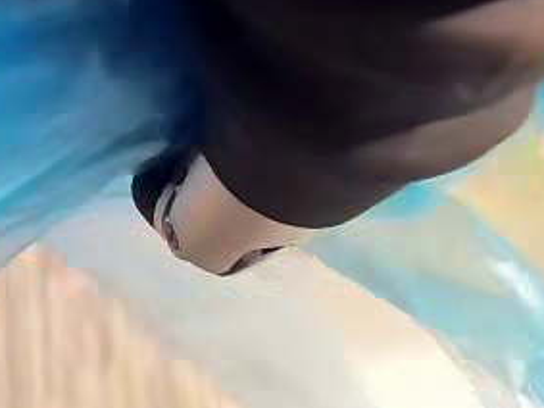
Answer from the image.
Point (193, 129) sits 9.0 cm from the camera.
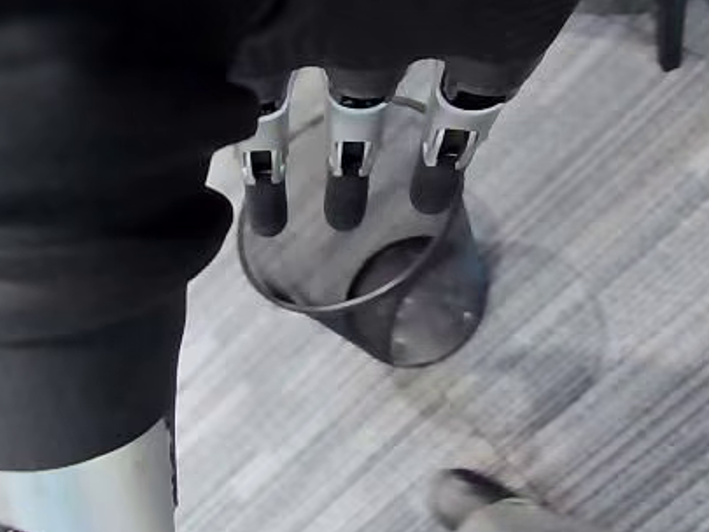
Point (60, 373) sits 9.5 cm from the camera.
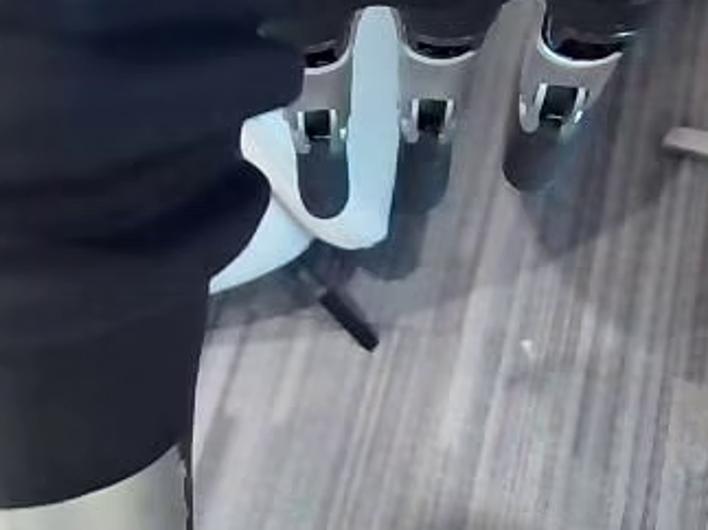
Point (606, 522) sits 57.5 cm from the camera.
